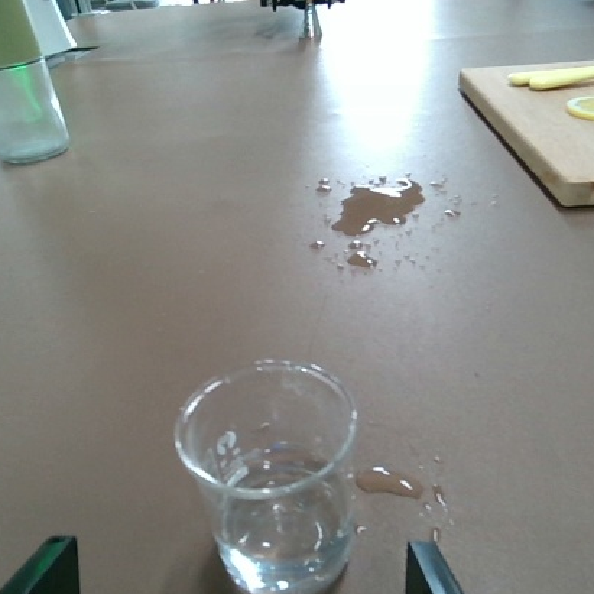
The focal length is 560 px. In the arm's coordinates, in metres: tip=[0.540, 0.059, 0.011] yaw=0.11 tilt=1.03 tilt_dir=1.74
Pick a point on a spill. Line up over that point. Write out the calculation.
Spill: pixel (377, 479)
Where the gripper would land: (255, 582)
Gap right in the picture: about 0.043 m
Gap up in the picture: about 0.037 m
Picture right, in the arm's axes = (cos(yaw), sin(yaw)) = (cos(0.11), sin(0.11)) = (0.994, 0.110)
Picture up, in the arm's axes = (-sin(yaw), cos(yaw)) = (-0.110, 0.994)
Move = gap right * picture right + gap up * picture up = 0.043 * (0.994, 0.110) + 0.037 * (-0.110, 0.994) = (0.039, 0.042) m
Goal = tip + move = (0.540, 0.059) + (0.039, 0.042) = (0.579, 0.101) m
Distance to move = sqrt(0.039^2 + 0.042^2) = 0.057 m
Lined up before the move (within 0.02 m)? 0.057 >= 0.02, so no
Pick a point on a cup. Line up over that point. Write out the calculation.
Cup: pixel (266, 432)
Where the gripper would land: (255, 582)
Gap right in the picture: about 0.002 m
Gap up in the picture: about 0.066 m
Picture right, in the arm's axes = (cos(yaw), sin(yaw)) = (cos(0.11), sin(0.11)) = (0.994, 0.110)
Picture up, in the arm's axes = (-sin(yaw), cos(yaw)) = (-0.110, 0.994)
Move = gap right * picture right + gap up * picture up = 0.002 * (0.994, 0.110) + 0.066 * (-0.110, 0.994) = (-0.005, 0.066) m
Goal = tip + move = (0.540, 0.059) + (-0.005, 0.066) = (0.535, 0.125) m
Distance to move = sqrt((-0.005)^2 + 0.066^2) = 0.066 m
Lined up before the move (within 0.02 m)? 0.066 >= 0.02, so no
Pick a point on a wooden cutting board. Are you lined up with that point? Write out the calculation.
Wooden cutting board: pixel (590, 164)
Where the gripper would land: (255, 582)
Gap right in the picture: about 0.221 m
Gap up in the picture: about 0.272 m
Picture right, in the arm's axes = (cos(yaw), sin(yaw)) = (cos(0.11), sin(0.11)) = (0.994, 0.110)
Picture up, in the arm's axes = (-sin(yaw), cos(yaw)) = (-0.110, 0.994)
Move = gap right * picture right + gap up * picture up = 0.221 * (0.994, 0.110) + 0.272 * (-0.110, 0.994) = (0.190, 0.295) m
Goal = tip + move = (0.540, 0.059) + (0.190, 0.295) = (0.730, 0.354) m
Distance to move = sqrt(0.190^2 + 0.295^2) = 0.351 m
Lined up (within 0.02 m)? 0.351 >= 0.02, so no
